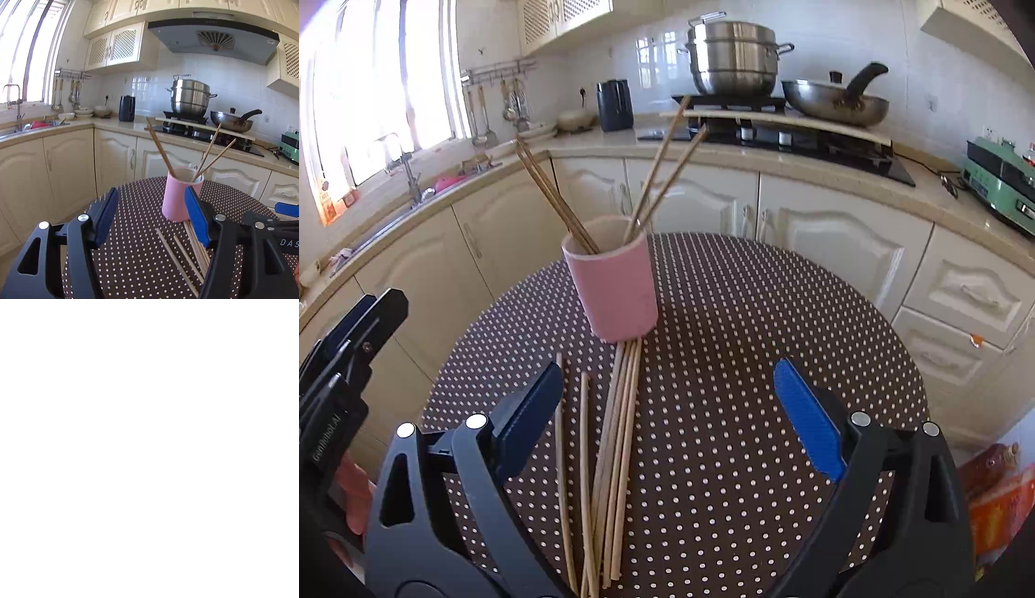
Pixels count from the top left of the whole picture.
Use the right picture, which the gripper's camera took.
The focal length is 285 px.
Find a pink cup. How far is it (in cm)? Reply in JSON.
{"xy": [617, 290], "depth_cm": 25.8}
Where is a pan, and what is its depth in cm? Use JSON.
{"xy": [833, 102], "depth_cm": 48.3}
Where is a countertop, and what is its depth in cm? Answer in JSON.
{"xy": [805, 161], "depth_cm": 51.3}
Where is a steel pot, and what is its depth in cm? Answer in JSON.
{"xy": [732, 55], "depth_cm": 58.6}
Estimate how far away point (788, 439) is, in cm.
19.6
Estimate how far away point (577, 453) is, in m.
0.20
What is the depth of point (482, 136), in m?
1.10
